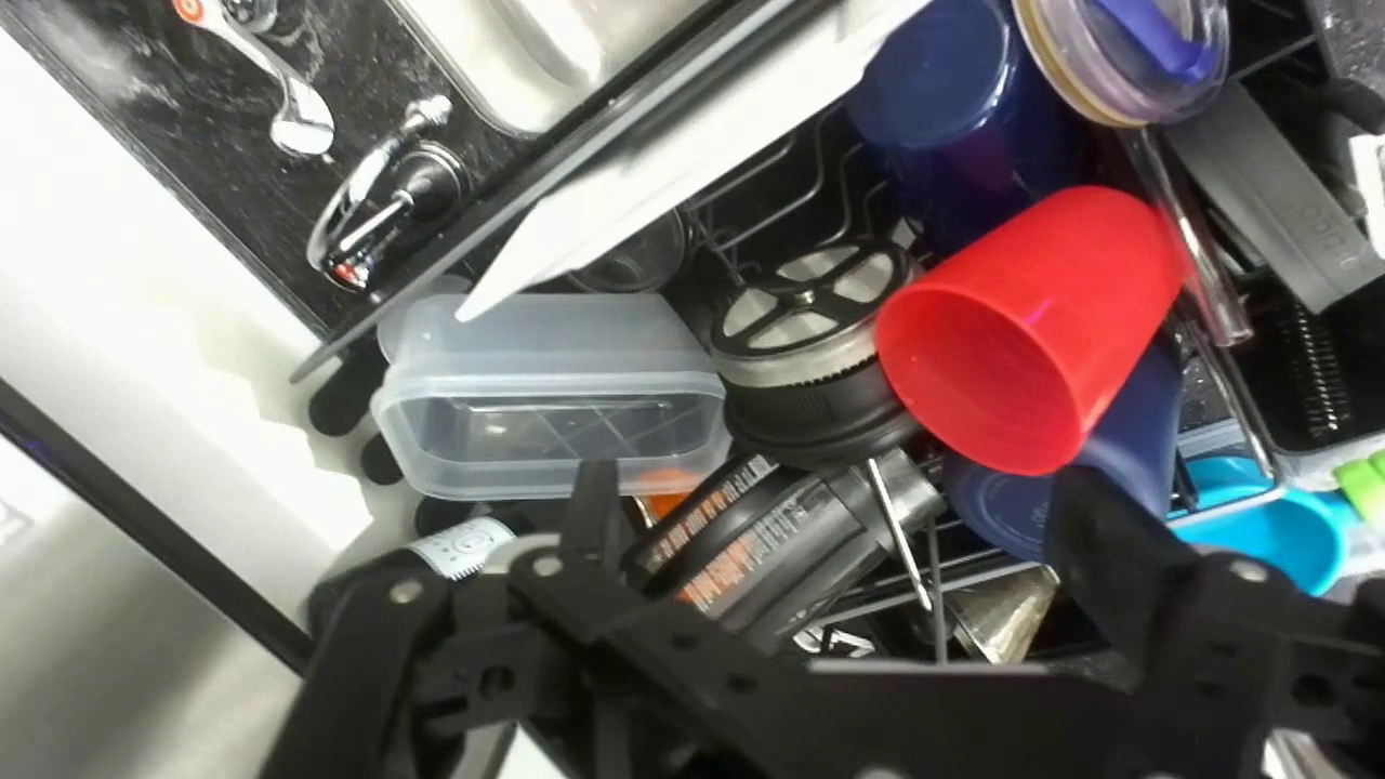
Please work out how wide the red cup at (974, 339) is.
around 70 mm
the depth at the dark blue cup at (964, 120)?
around 261 mm
